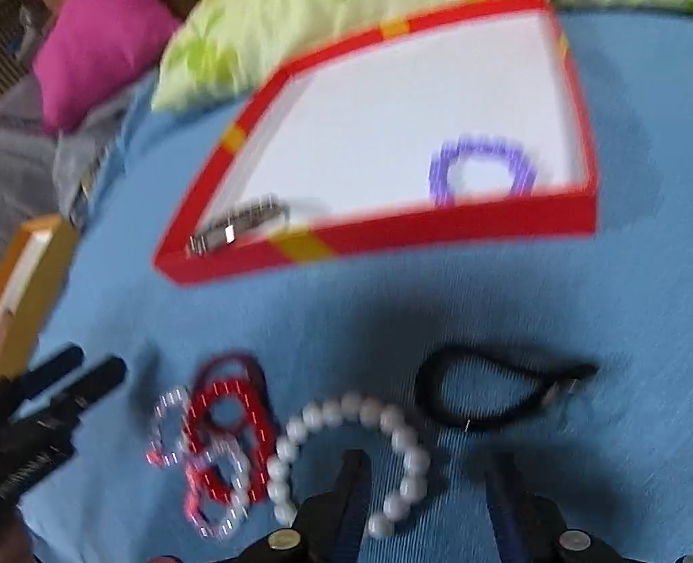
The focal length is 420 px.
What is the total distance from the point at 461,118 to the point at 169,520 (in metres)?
0.286

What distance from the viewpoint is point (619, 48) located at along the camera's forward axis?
0.735 feet

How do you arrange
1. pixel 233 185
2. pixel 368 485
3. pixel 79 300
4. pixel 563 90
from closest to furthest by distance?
pixel 368 485
pixel 563 90
pixel 233 185
pixel 79 300

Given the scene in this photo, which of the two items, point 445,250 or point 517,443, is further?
point 445,250

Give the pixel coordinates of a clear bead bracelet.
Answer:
(167,410)

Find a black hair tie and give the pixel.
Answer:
[427,391]

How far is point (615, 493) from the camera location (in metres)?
0.097

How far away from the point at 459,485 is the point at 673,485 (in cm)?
7.5

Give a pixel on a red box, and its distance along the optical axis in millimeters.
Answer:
[417, 234], 181 millimeters

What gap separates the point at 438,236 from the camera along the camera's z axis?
0.179m

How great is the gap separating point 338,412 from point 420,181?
127 mm

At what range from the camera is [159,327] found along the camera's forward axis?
27.5cm

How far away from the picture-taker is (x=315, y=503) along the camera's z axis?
0.289 ft

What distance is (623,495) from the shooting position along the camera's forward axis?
0.095 meters

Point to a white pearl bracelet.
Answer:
(316, 414)

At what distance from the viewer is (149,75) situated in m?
0.718

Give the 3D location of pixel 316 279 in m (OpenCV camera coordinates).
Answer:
(-0.015, -0.001, 0.214)

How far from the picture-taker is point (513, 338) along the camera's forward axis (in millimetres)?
145

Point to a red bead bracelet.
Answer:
(255,417)

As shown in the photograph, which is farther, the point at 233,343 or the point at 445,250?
the point at 233,343

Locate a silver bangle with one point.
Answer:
(241, 225)

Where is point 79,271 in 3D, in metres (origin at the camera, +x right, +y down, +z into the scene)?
(-0.358, -0.030, 0.472)

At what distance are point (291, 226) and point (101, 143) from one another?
25.60 inches
